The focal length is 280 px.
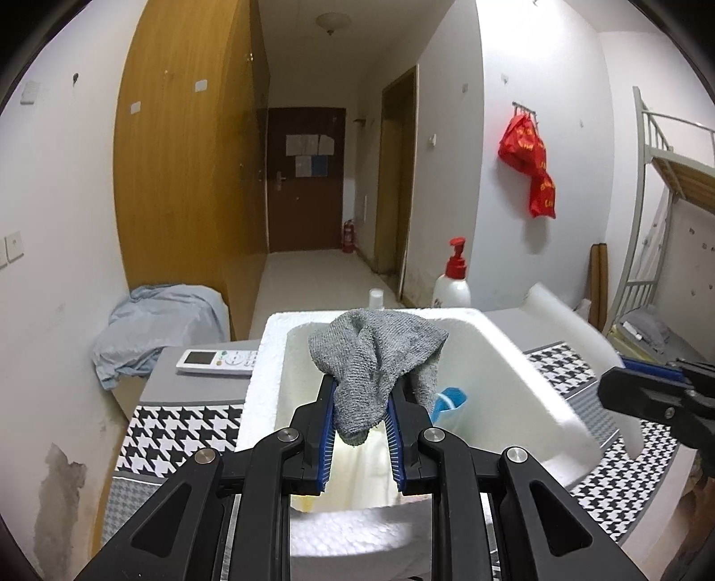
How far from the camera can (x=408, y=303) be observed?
7.443ft

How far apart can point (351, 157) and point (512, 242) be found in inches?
108.74

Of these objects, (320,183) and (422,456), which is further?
(320,183)

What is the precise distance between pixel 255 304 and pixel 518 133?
224.9cm

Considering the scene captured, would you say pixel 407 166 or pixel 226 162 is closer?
pixel 226 162

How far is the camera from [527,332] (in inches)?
19.95

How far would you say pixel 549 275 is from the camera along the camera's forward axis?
160.7cm

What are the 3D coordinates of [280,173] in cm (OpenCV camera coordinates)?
(-104.8, -182.3, 321.7)

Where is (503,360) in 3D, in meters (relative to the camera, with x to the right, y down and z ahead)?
(0.098, 0.034, 0.168)

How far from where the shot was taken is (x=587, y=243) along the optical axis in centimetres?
159.8

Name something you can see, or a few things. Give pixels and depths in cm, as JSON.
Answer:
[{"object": "white remote control", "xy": [219, 361], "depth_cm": 37.6}, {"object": "grey knitted cloth", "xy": [380, 357], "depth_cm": 11.2}, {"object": "red cloth", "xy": [529, 167], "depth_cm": 112.4}, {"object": "blue scoop", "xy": [449, 402], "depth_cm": 19.3}]

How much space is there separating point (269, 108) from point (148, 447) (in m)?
3.903

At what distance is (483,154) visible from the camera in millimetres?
1132

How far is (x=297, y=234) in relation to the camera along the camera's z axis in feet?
11.993

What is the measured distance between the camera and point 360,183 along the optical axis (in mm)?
3255

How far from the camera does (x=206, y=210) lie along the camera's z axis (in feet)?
3.476

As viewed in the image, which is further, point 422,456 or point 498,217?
point 498,217

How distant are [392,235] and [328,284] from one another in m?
0.845
